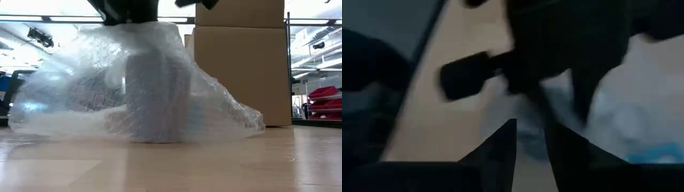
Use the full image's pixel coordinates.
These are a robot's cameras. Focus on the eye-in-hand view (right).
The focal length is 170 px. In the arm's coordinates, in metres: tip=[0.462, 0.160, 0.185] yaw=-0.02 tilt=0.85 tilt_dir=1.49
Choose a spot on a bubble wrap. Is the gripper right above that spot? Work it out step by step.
Bubble wrap: pixel (530, 139)
Going straight down, the gripper lands at: (513, 161)
Error right in the picture ≈ 0.027 m
Error up in the picture ≈ 0.034 m
Picture right, in the arm's axes = (cos(yaw), sin(yaw)) = (cos(-0.02), sin(-0.02)) = (1.000, -0.020)
Picture up, in the arm's axes = (-sin(yaw), cos(yaw)) = (0.020, 1.000)
Move = error right × picture right + error up × picture up = 0.027 × (1.000, -0.020) + 0.034 × (0.020, 1.000) = (0.028, 0.033) m
Target = tip + move = (0.462, 0.160) + (0.028, 0.033) = (0.490, 0.193) m
Length of the move = √(0.028² + 0.033²) = 0.043 m
Lined up (within 0.02 m)? 0.043 ≥ 0.02, so no
